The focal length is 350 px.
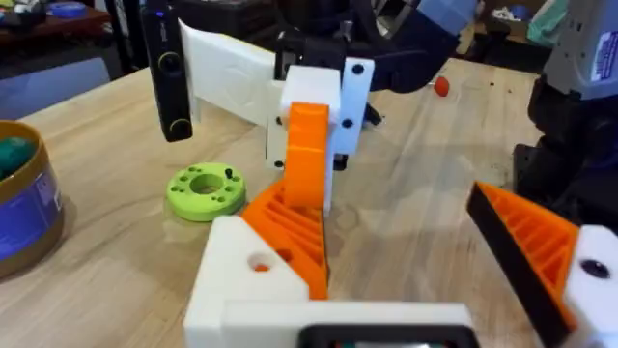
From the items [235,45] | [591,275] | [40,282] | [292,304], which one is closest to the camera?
[292,304]

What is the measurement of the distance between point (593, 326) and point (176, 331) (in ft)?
0.908

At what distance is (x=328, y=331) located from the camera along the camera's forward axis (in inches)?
4.68

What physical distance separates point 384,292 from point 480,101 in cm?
50.8

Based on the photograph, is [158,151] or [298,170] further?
[158,151]

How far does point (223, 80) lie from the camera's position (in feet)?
0.914

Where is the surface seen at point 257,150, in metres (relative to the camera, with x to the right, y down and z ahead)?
(-0.070, -0.039, 0.505)

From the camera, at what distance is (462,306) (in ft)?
0.350

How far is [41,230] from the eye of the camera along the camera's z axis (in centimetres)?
32.0

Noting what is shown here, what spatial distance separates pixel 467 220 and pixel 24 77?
153.2cm

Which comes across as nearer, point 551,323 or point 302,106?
point 551,323

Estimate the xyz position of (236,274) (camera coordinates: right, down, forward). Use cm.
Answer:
(-2.9, 4.0, 14.5)

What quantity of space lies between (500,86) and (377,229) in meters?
0.551

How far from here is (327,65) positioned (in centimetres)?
22.5

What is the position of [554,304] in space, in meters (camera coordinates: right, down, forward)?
(0.094, 0.048, 0.133)

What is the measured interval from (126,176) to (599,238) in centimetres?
46.0

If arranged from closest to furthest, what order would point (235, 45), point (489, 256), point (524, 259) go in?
point (524, 259)
point (235, 45)
point (489, 256)

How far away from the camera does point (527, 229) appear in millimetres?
166

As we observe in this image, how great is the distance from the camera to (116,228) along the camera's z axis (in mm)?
373

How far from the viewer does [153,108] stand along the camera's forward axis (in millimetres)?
583

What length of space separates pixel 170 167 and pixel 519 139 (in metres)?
0.541

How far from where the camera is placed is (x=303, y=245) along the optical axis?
14.9 cm

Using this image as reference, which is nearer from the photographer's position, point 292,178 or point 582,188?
point 292,178
